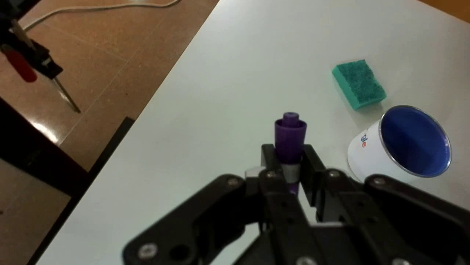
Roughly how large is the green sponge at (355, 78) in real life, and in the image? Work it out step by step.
Real size ≈ 8.8 cm
Edge pixels: (346, 62), (371, 104)
Apparent size = √((371 - 346)² + (104 - 62)²) = 49 px
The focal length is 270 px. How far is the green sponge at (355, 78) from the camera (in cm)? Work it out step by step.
Depth = focal length · real size / apparent size = 270 · 8.8 / 49 = 48.5 cm
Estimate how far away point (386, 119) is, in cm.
38.1
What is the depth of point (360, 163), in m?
0.392
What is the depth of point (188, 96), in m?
0.414
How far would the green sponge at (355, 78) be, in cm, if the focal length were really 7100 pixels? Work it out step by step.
Depth = focal length · real size / apparent size = 7100 · 8.8 / 49 = 1275.1 cm
